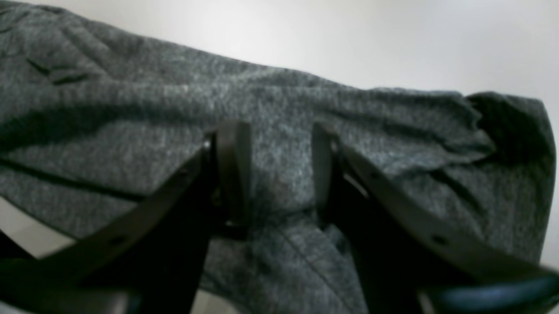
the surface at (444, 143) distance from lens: 13.3 centimeters.
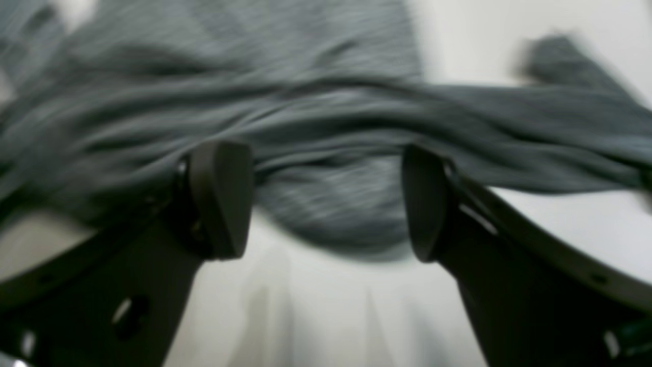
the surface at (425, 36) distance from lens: 24.4 centimeters.
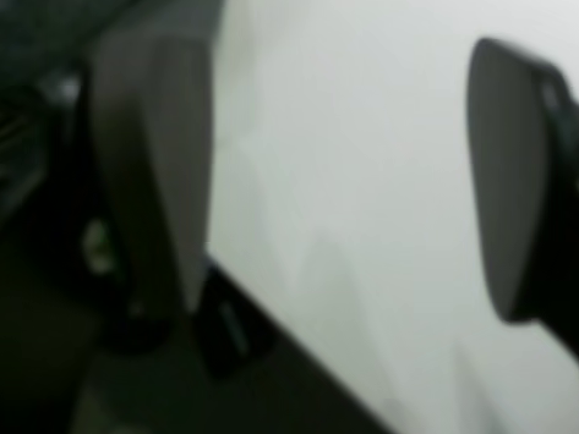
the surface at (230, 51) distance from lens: 24.1 centimeters.
